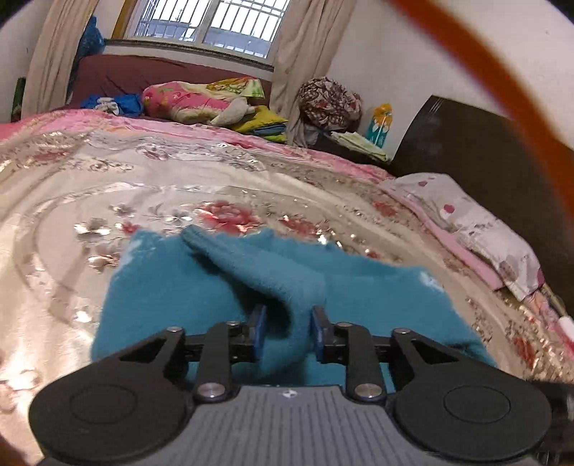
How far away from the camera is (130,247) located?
22.6 centimetres

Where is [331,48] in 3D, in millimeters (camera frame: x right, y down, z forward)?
(365, -1727, 1811)

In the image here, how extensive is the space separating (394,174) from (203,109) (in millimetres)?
1205

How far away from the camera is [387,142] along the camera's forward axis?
1708 mm

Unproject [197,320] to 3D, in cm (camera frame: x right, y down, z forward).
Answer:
(-6.7, 5.2, 18.3)

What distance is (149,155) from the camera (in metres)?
0.514

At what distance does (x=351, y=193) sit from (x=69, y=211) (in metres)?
0.731

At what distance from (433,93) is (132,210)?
5.798 feet

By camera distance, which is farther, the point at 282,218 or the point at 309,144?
the point at 309,144

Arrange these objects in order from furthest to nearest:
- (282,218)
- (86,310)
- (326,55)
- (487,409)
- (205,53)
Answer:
(326,55) > (205,53) > (282,218) > (86,310) > (487,409)

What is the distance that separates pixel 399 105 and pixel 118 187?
1844mm

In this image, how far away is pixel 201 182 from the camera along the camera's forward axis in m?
0.486

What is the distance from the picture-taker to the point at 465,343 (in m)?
0.282

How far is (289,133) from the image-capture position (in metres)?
1.893

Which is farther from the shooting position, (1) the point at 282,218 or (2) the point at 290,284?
(1) the point at 282,218

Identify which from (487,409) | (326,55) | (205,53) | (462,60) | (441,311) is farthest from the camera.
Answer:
(326,55)

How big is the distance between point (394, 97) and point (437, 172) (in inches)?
31.08

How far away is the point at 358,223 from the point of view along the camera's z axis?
1.989 feet

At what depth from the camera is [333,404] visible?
0.182 ft

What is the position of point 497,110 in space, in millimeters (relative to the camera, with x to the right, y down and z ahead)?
(1113, -742, 958)

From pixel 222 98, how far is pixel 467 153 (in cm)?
147.3

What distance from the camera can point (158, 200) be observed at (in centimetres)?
37.7

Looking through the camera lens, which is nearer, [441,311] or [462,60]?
[441,311]
